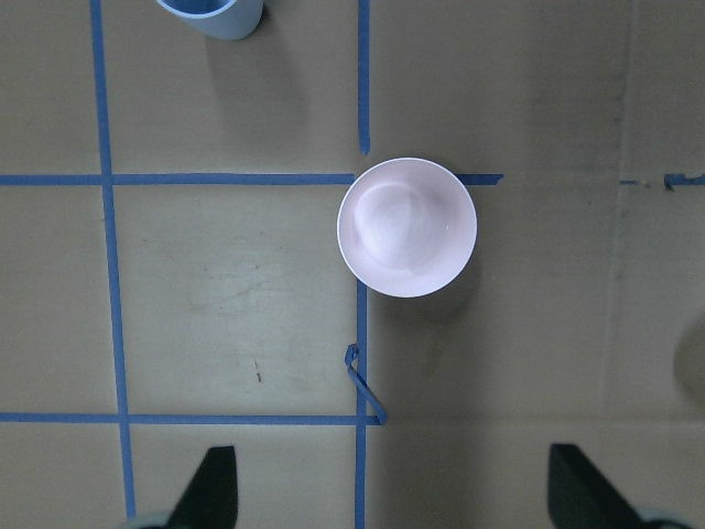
Prompt: Along the viewing direction, how far away is point (360, 163)? A rough figure will do.
Response: Somewhere near 47 cm.

Prompt: i need the depth for point (649, 446)
A rough figure will do.
Response: Point (649, 446) sits about 51 cm away.

Prompt: distance from camera to point (7, 168)? A rough figure will do.
Response: Roughly 48 cm from the viewpoint.

Prompt: camera to point (446, 323) distance pls
A rough figure will do.
Response: Around 50 cm.

Prompt: So how far away from us is point (268, 247) in this picture? A rough figure will do.
Response: 49 cm, roughly.

Prompt: Estimate the distance from the camera to point (371, 393). A rough figure will do.
Response: 51 cm.

Prompt: Please tell me the depth of point (514, 40) as seen from the camera. A rough figure will do.
Response: Roughly 45 cm.

